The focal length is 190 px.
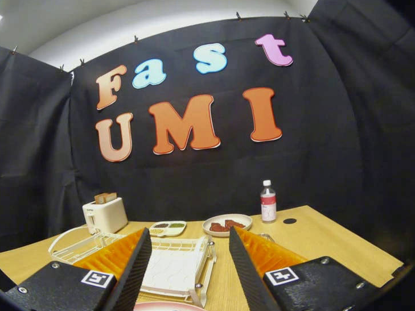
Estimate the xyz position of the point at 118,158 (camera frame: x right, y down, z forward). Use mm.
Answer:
(-490, 19, 945)

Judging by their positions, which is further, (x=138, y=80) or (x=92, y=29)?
(x=92, y=29)

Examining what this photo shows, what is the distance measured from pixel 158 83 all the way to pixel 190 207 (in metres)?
0.77

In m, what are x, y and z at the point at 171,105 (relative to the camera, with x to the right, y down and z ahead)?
(-0.182, -0.294, 0.907)

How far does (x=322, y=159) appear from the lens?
771 millimetres

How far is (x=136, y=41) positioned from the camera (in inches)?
39.25

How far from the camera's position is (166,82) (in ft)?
3.04

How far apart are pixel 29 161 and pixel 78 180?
368 millimetres

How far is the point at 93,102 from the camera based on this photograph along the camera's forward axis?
1.01 meters

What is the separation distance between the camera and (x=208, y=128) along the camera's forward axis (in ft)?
2.84

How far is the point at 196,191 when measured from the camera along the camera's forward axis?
2.830ft

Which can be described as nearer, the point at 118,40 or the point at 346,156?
the point at 346,156

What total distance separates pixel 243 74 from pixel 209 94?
22.3cm

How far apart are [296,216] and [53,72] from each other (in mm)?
1843

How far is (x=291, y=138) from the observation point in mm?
803

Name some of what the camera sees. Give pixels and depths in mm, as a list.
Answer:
- white dish rack (174, 271): 365 mm

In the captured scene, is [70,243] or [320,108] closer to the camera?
[70,243]

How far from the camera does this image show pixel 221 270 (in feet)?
1.21
